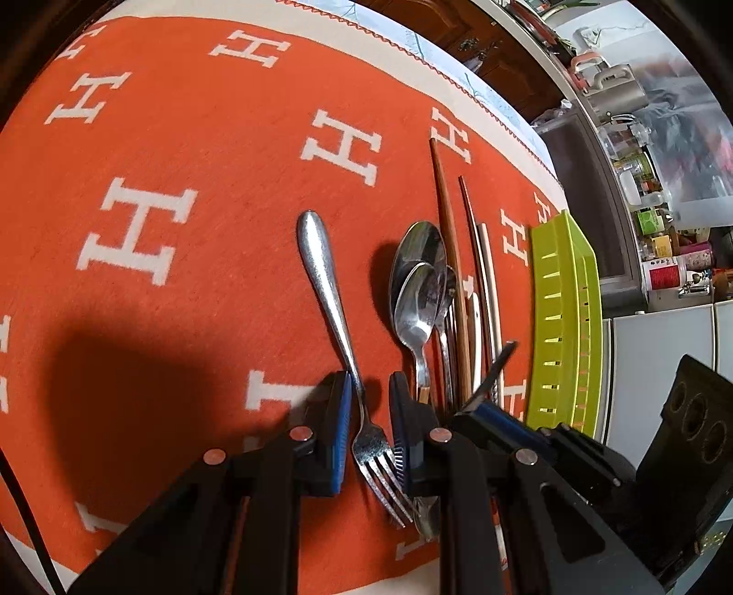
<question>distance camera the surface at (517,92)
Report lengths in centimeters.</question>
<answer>Around 59.7cm.</answer>
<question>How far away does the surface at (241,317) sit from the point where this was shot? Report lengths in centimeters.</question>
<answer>About 10.9cm.</answer>
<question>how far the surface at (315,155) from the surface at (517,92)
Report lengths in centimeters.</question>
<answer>My estimate is 92.6cm.</answer>
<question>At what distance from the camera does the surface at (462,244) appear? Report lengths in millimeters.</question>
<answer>Depth: 186mm.</answer>
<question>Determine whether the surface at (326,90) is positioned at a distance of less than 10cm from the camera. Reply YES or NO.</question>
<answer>NO.</answer>
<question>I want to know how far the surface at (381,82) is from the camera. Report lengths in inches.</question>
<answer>Roughly 6.7in from the viewpoint.</answer>
